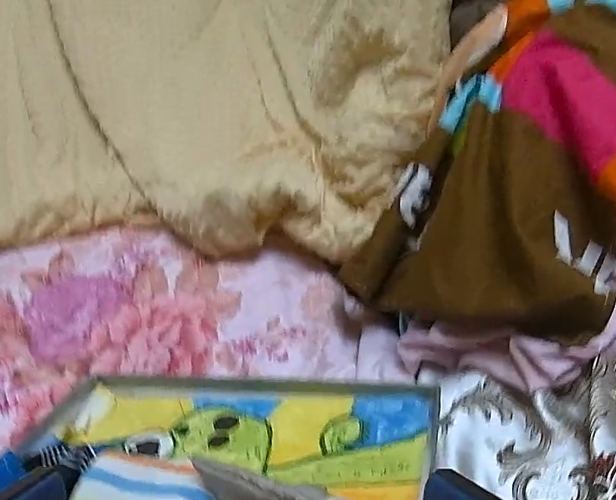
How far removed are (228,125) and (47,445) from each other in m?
0.511

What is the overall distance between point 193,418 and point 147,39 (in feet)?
2.085

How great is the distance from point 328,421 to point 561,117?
0.321m

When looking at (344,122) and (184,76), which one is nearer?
(344,122)

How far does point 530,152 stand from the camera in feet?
1.404

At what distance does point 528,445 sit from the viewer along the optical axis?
0.373 meters

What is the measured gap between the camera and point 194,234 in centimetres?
64.5

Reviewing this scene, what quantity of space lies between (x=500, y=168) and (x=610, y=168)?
0.325 feet

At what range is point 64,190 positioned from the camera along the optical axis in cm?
70.0

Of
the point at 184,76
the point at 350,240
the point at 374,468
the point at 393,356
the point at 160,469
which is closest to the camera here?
the point at 160,469

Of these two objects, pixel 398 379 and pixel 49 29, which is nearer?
pixel 398 379

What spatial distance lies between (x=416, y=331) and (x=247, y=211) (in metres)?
0.231

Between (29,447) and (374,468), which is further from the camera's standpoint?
(29,447)

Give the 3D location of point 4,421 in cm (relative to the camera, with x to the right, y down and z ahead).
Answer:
(-32.4, 17.6, 52.0)

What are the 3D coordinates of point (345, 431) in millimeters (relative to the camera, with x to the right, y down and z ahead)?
(33, 148, 450)

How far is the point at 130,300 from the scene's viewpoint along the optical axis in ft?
2.052

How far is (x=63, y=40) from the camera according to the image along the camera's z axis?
0.827 meters

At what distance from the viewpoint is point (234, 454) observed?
0.449m

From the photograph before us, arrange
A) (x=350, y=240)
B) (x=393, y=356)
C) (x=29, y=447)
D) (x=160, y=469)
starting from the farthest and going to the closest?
(x=350, y=240) > (x=393, y=356) > (x=29, y=447) > (x=160, y=469)

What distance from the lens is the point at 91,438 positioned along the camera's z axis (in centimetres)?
49.3

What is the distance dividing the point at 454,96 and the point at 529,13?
0.437ft

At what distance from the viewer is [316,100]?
792mm

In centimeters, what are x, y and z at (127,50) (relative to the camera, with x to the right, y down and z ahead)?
(-27.8, -32.9, 83.6)
